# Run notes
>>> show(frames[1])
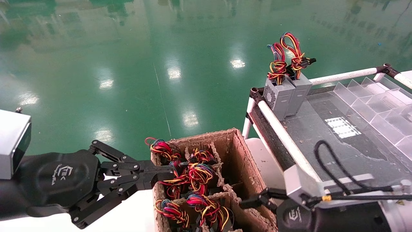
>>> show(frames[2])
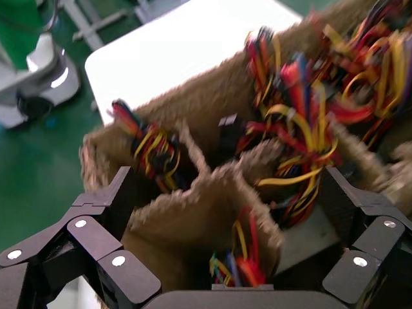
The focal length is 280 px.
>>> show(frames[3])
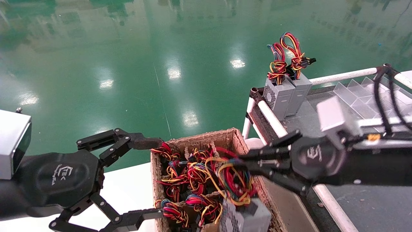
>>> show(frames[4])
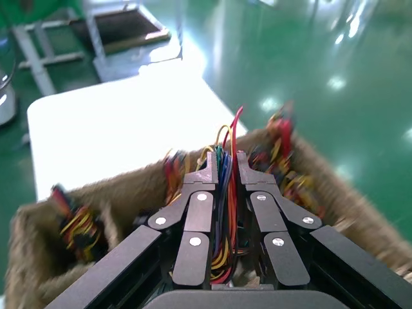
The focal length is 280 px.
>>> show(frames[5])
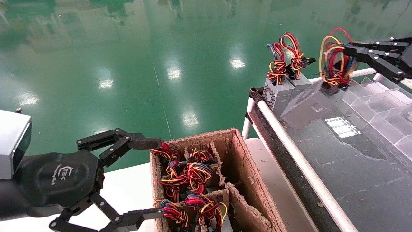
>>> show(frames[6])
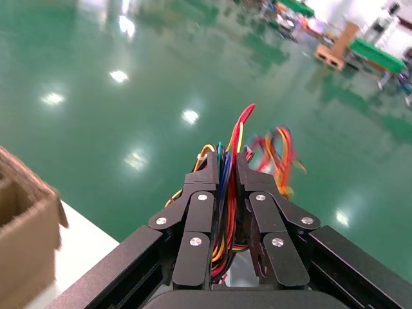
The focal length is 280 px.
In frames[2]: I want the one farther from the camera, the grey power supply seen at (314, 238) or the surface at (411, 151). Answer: That's the grey power supply seen at (314, 238).
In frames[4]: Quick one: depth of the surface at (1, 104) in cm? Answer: The depth is 162.7 cm.
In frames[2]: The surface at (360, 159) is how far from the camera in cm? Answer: 21.8 cm, roughly.
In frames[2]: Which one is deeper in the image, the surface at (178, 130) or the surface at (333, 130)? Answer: I think the surface at (178, 130).
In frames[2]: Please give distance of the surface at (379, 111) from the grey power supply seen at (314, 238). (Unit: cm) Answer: 14.8 cm or so.
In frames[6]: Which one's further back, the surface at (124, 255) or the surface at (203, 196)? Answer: The surface at (203, 196) lies farther out.
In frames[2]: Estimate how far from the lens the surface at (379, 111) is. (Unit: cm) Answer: Maybe 22.1 cm.
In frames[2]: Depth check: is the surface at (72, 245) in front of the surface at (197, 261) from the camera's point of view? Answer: Yes
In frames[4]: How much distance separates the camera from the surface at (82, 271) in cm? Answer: About 30.6 cm from the camera.
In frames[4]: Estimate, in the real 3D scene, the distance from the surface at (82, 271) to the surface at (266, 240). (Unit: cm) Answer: Close to 28.7 cm.
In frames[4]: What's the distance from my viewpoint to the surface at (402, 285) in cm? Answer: I'd say 7.1 cm.
